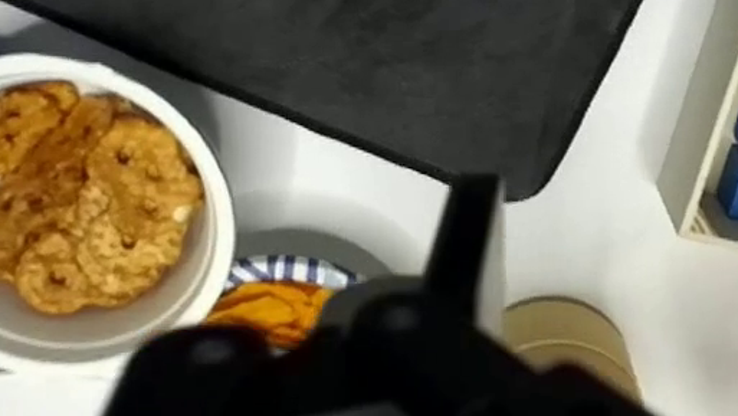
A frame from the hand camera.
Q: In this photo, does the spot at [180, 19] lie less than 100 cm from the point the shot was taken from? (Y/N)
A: Y
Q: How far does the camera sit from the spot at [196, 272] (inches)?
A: approx. 21 in
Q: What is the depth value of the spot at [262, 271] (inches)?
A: approx. 22 in
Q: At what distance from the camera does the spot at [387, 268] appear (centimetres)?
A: approx. 59 cm
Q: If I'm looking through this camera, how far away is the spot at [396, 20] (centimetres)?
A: approx. 53 cm
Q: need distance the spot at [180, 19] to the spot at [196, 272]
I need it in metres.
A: approx. 0.12 m
